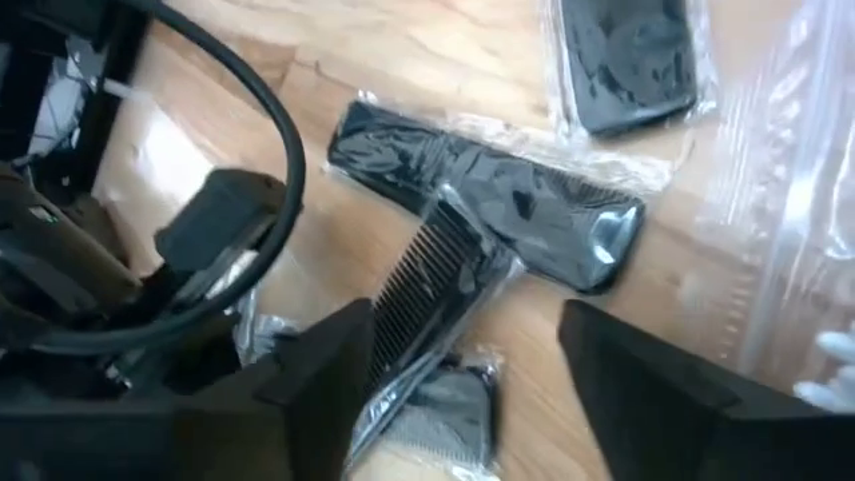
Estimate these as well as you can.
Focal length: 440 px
the black comb seen at x=568, y=221 forward separation from the gripper tips along the gripper's pointing direction (cm): 0.8
fingertip line-up move for the black comb seen at x=568, y=221 (cm): right 2.5, up 2.2
